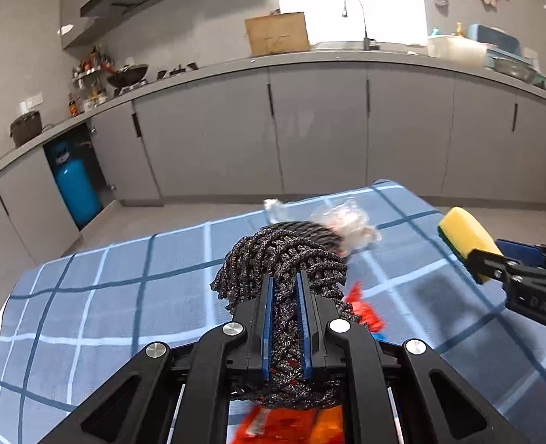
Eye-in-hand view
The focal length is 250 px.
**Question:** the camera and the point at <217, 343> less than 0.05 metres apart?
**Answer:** No.

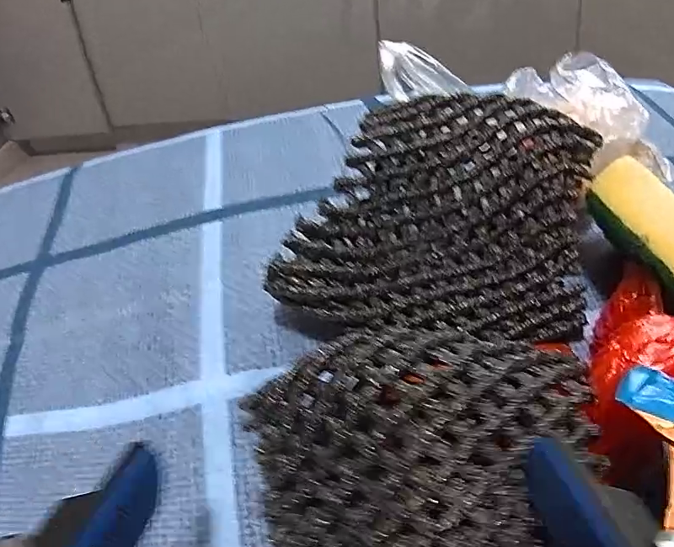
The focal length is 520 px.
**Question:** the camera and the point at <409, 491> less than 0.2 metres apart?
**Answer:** Yes.

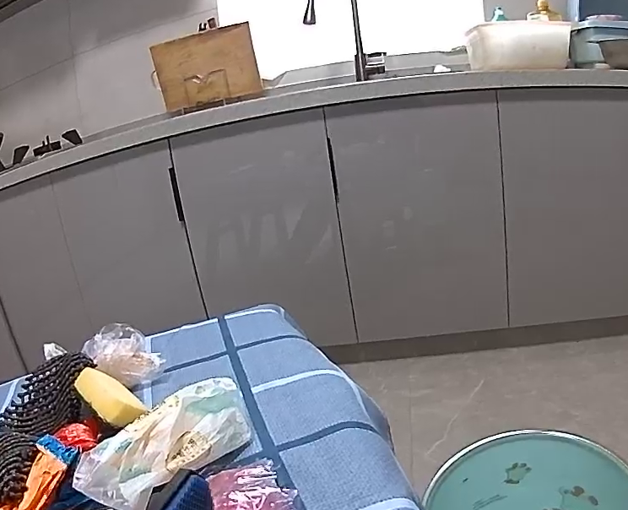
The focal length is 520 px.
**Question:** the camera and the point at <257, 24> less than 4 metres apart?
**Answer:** Yes.

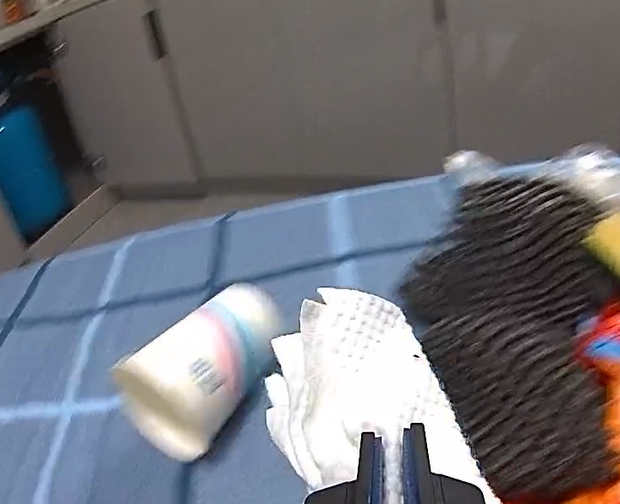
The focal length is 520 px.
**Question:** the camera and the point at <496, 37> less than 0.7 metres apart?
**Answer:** No.

